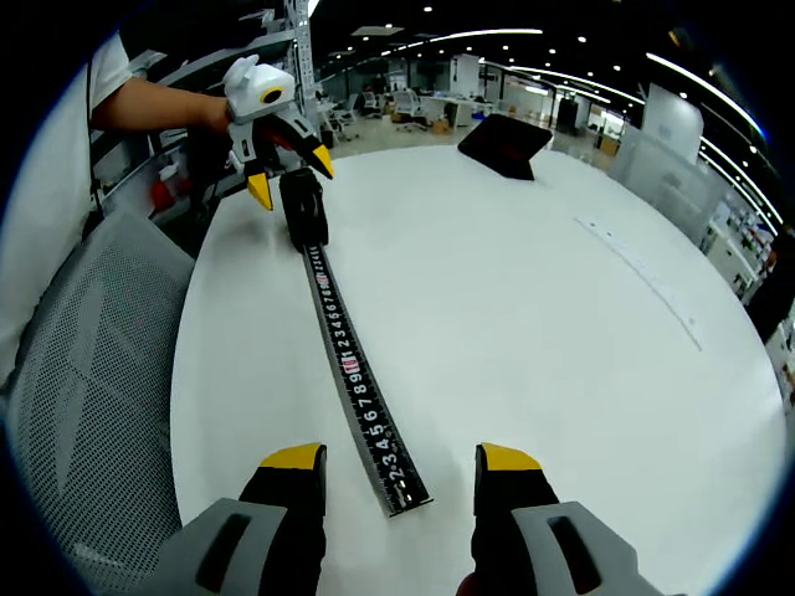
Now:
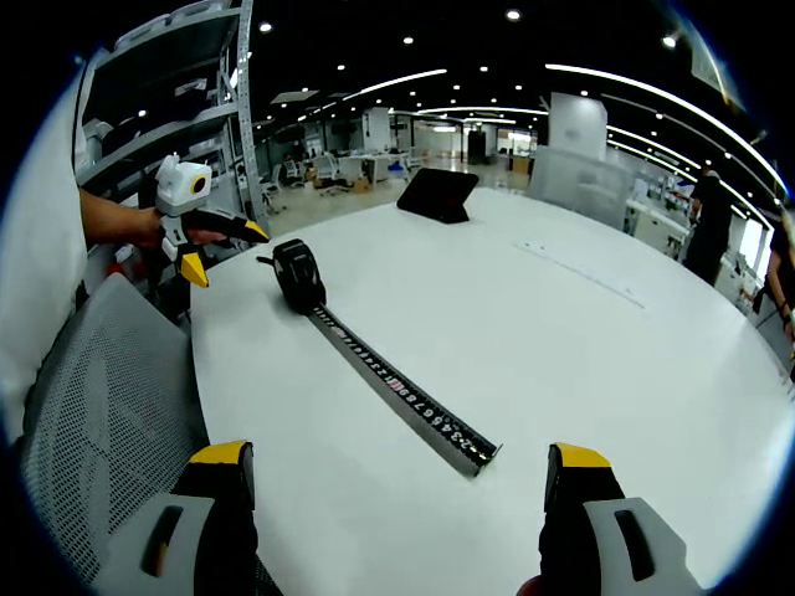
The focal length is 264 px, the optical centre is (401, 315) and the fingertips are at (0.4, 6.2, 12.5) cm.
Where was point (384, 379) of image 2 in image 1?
[340, 354]
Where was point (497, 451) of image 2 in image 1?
[428, 501]
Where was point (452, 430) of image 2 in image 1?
[389, 449]
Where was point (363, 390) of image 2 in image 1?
[320, 364]
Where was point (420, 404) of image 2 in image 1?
[366, 400]
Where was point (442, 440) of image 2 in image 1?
[370, 458]
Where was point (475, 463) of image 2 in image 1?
[393, 504]
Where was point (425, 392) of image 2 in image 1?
[377, 386]
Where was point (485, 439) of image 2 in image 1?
[420, 480]
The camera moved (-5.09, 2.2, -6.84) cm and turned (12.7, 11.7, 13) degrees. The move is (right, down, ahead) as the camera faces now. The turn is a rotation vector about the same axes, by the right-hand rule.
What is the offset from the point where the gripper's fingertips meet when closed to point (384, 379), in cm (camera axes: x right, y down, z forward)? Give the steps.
Same point in image 1: (340, 354)
Lens distortion: small
Without the rotation = (340, 354) rotated by (-12.7, -11.7, -13) degrees = (293, 443)
Disparity in x = 293 − 384 = -91 px
Pixels from centre = 293 − 401 = -108 px
Depth = (focal length × move right − pixels from centre × move ahead) ÷ disparity = (264 × (-5.09) − (-108) × (-6.84)) ÷ (-91) = (-1343.76 − 738.72) ÷ (-91) = -2082.48 ÷ (-91) = 22.9 cm
Right of the camera ≈ -1.5 cm
Down from the camera ≈ 5.7 cm
From the fingertips = (right, down, depth) − fingertips = (-1.5, 5.7, 22.9) − (0.4, 6.2, 12.5) = (-1.9, -0.5, 10.4) cm
If I closed now, would that point be between the fingertips? no
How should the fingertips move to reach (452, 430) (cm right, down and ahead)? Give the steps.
Same point in image 1: (389, 449)
Lens distortion: small
Without the rotation = (389, 449) rotated by (-12.7, -11.7, -13) degrees = (372, 543)
Disparity in y = 543 − 430 = 113 px
Pixels from centre = 543 − 315 = 228 px
Depth = (focal length × move down − pixels from centre × move ahead) ÷ disparity = (264 × 2.2 − 228 × (-6.84)) ÷ 113 = (580.8 − (-1559.52)) ÷ 113 = 2140.32 ÷ 113 = 18.9 cm
Right of the camera ≈ 4.0 cm
Down from the camera ≈ 8.9 cm
From the fingertips = (right, down, depth) − fingertips = (4.0, 8.9, 18.9) − (0.4, 6.2, 12.5) = (3.6, 2.7, 6.4) cm
If I closed now, would that point be between the fingertips? no
